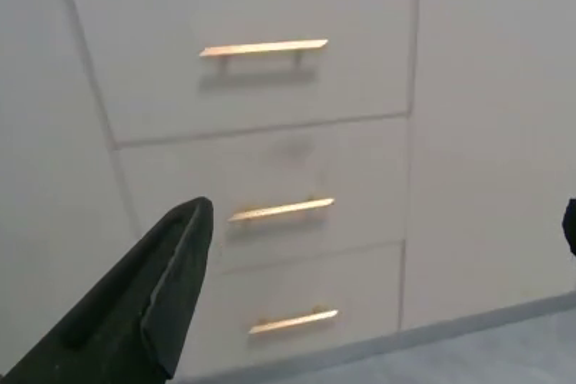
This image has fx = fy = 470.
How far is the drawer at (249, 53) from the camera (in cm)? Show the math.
Actual span ≈ 38.4 cm
Opposite edges: (90, 53), (409, 53)
Span in pixels = 409 - 90 = 319 px
Depth = focal length × actual span / span in pixels = 470 × 38.4 / 319 = 56.6 cm
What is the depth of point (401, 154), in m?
0.710
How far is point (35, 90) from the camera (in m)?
0.519
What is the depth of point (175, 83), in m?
0.559
